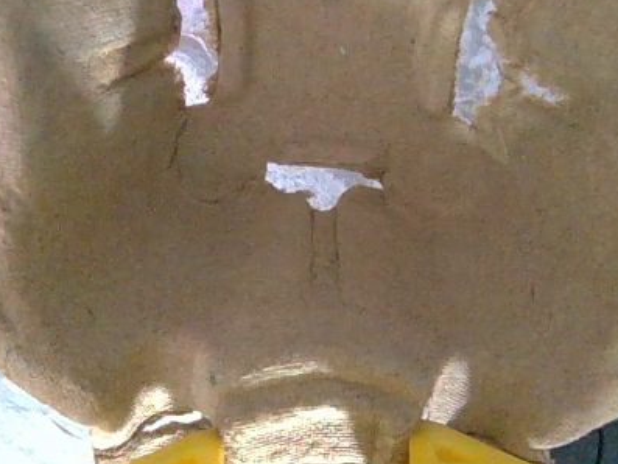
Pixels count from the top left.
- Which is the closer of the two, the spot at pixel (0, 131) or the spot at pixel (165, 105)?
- The spot at pixel (0, 131)
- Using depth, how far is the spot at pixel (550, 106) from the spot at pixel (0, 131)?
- 7.4cm
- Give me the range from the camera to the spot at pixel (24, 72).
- 7.2cm
